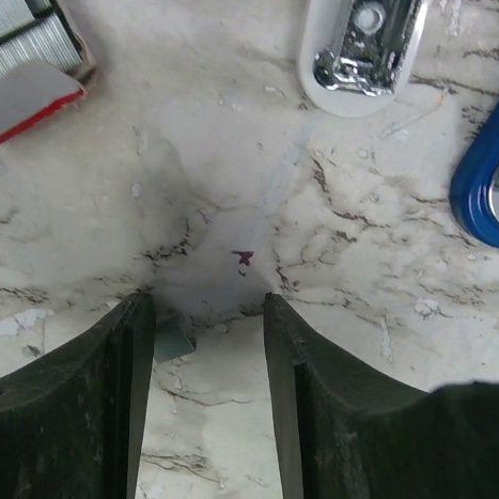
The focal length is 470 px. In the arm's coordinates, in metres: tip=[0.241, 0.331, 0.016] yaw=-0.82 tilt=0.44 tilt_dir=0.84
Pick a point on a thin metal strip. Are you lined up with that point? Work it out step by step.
Thin metal strip: pixel (43, 44)
Going straight down, the gripper lands at: (208, 300)
Offset right in the image ~ -0.037 m
Offset up in the image ~ 0.077 m
Image right, in the arm's axes = (cos(yaw), sin(yaw)) = (cos(-0.82), sin(-0.82)) = (0.682, -0.731)
Image up, in the arm's axes = (-sin(yaw), cos(yaw)) = (0.731, 0.682)
Move = offset right * image right + offset up * image up = -0.037 * (0.682, -0.731) + 0.077 * (0.731, 0.682) = (0.031, 0.080) m
New position = tip + move = (0.241, 0.331) + (0.031, 0.080) = (0.272, 0.411) m
Distance to move = sqrt(0.031**2 + 0.080**2) = 0.086 m
Lined up (within 0.02 m)? 0.086 >= 0.02, so no
